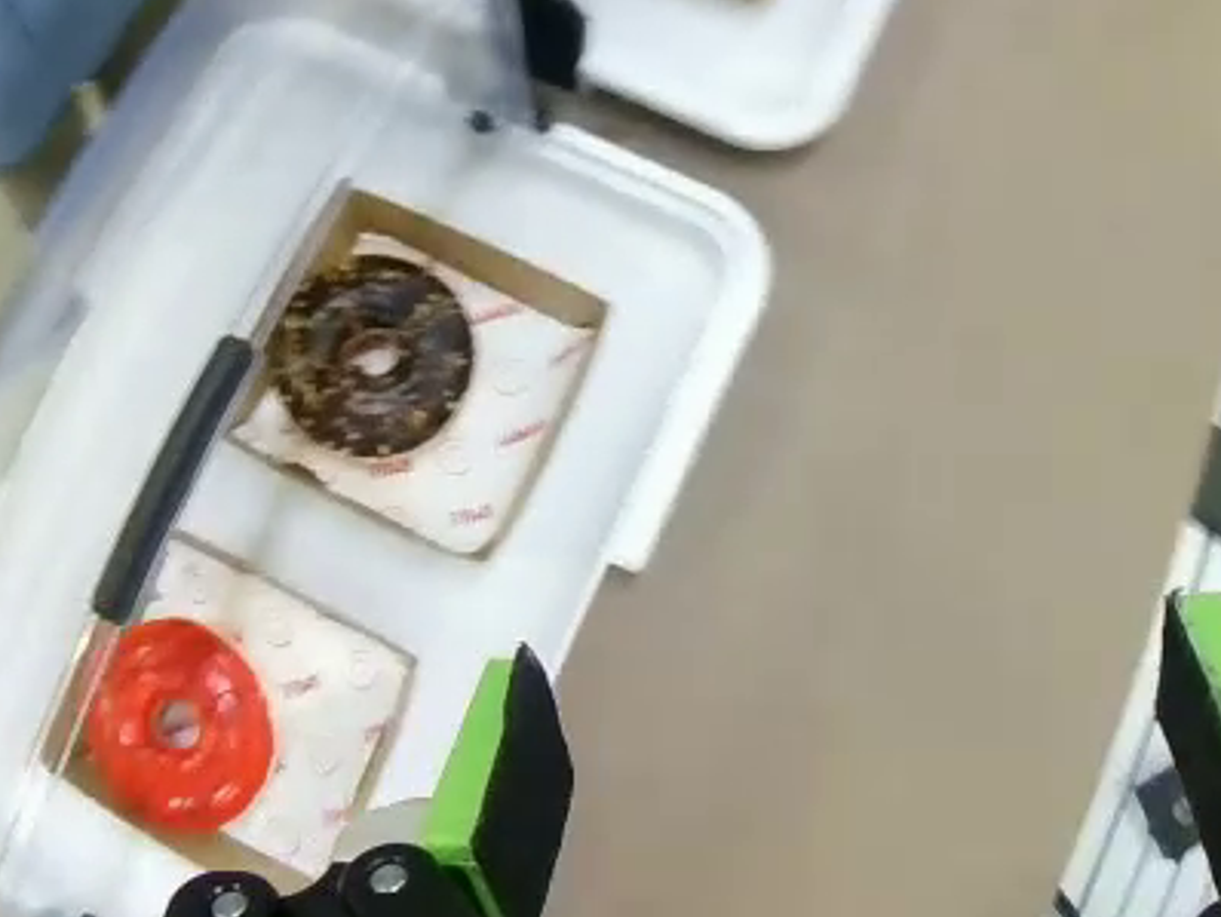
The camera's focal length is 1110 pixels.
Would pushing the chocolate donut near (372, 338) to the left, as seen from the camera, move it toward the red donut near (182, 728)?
Yes.
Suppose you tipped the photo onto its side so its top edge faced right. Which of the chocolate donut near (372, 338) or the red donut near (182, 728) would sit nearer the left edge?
The red donut.
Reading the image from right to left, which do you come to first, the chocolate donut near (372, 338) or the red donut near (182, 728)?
The chocolate donut.
